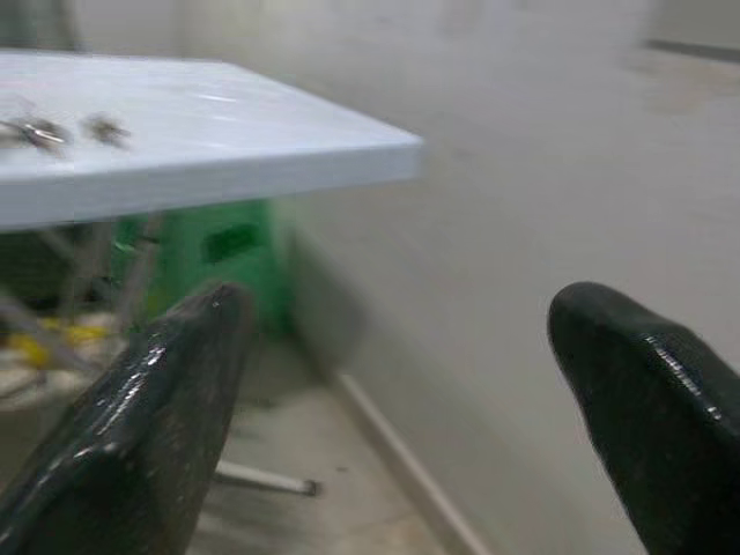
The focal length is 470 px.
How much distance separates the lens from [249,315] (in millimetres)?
101

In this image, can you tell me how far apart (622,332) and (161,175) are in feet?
1.365

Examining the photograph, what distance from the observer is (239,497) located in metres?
0.902

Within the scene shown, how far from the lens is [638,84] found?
435mm

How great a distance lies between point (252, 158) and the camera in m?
0.455

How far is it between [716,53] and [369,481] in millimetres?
884

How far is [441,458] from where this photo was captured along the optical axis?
0.843 meters

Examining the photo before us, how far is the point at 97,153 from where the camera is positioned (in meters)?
0.406

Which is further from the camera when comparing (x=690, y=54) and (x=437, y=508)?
(x=437, y=508)

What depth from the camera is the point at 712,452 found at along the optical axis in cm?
6.0

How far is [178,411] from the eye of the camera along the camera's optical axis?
0.065 metres

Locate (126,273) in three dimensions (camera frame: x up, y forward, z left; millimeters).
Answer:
(-1, 715, 370)

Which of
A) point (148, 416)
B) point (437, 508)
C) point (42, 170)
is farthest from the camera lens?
point (437, 508)

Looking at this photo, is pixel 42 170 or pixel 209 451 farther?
pixel 42 170

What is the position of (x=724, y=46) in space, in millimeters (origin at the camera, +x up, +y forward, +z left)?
(181, 374, -285)

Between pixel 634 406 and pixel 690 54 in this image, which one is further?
pixel 690 54

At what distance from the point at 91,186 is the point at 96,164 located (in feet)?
0.061

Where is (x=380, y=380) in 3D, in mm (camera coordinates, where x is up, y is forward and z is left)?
(-222, 963, -25)

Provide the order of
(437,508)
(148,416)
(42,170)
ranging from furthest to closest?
(437,508)
(42,170)
(148,416)

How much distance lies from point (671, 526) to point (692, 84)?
449 millimetres

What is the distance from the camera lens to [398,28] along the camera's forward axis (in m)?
0.775

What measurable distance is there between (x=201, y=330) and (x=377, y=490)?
3.177ft
